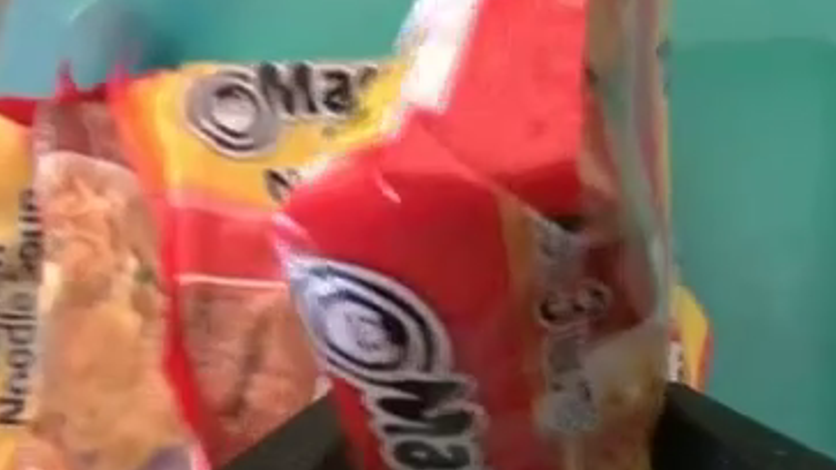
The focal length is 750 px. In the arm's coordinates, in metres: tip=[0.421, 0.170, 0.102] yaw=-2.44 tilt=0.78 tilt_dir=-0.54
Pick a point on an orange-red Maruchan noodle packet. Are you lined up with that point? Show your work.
Orange-red Maruchan noodle packet: at (475, 256)
Spot straight below the gripper: (512, 413)
Gap right in the image ≈ 0.008 m, after correcting for the viewing angle (in raw pixels, the point is left of the landing spot)
Gap up in the image ≈ 0.005 m
Image right, in the arm's axes = (cos(yaw), sin(yaw)) = (cos(-2.44), sin(-2.44)) = (-0.764, -0.645)
Image up, in the arm's axes = (-sin(yaw), cos(yaw)) = (0.645, -0.764)
Move = gap right · image right + gap up · image up = 0.008 · (-0.764, -0.645) + 0.005 · (0.645, -0.764) = (-0.003, -0.009) m
Goal = tip + move = (0.421, 0.170) + (-0.003, -0.009) = (0.418, 0.161) m
Distance to move = √((-0.003)² + (-0.009)²) = 0.009 m
Lined up (within 0.02 m)? 0.009 < 0.02, so yes
